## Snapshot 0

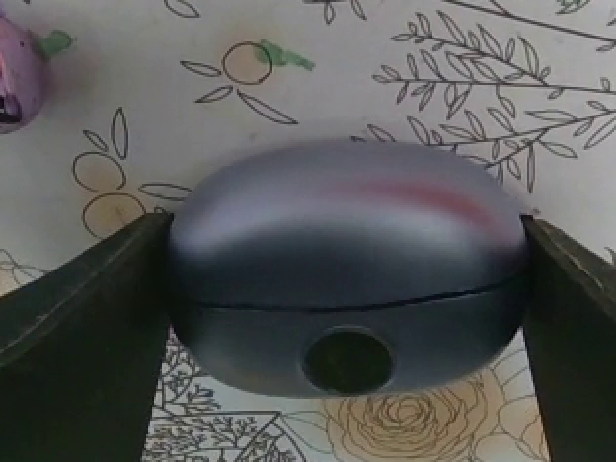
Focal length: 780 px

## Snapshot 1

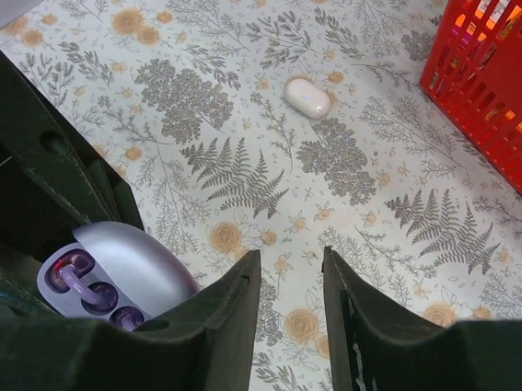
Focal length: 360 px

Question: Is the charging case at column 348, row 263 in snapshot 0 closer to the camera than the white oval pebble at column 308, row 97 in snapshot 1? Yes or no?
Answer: yes

